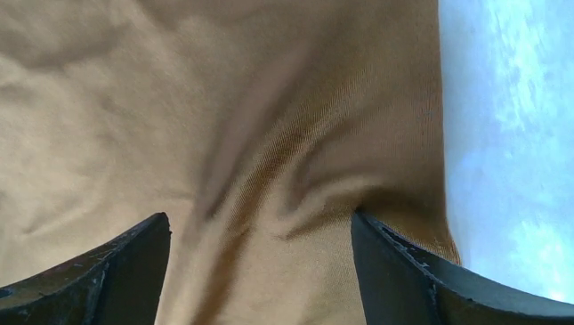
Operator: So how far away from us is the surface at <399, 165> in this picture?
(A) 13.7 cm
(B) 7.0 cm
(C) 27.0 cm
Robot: (A) 13.7 cm
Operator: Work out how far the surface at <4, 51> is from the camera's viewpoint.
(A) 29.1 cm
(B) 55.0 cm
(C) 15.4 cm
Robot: (C) 15.4 cm
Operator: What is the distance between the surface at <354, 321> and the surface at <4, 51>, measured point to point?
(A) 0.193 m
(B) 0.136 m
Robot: (A) 0.193 m
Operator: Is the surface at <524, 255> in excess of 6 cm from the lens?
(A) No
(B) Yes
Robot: (B) Yes
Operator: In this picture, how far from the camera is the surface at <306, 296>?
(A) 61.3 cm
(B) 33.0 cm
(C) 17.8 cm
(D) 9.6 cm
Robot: (C) 17.8 cm
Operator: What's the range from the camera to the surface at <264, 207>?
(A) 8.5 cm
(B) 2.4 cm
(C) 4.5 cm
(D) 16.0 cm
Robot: (D) 16.0 cm
